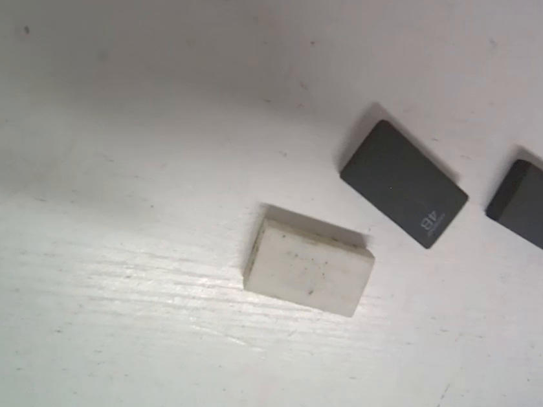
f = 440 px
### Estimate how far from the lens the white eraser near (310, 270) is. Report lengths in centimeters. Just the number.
15.9

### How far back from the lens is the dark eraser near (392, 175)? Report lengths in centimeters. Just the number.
15.8

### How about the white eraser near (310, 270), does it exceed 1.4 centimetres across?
yes

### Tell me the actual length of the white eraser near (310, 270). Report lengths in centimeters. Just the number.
4.5

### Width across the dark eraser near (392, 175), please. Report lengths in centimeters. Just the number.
2.5

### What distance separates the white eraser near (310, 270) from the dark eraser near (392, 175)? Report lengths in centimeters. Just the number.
4.4

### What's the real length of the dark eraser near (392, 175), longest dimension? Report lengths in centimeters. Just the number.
4.5

